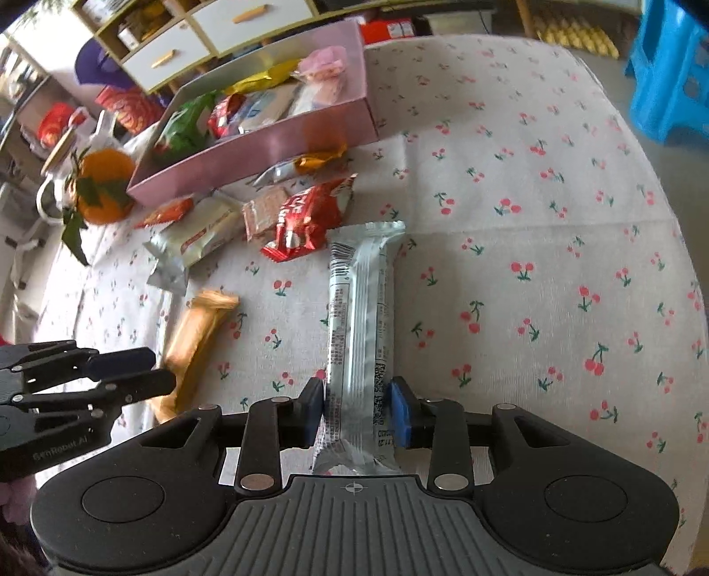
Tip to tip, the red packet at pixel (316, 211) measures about 6.8 cm.
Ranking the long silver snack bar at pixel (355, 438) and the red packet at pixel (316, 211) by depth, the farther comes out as the red packet.
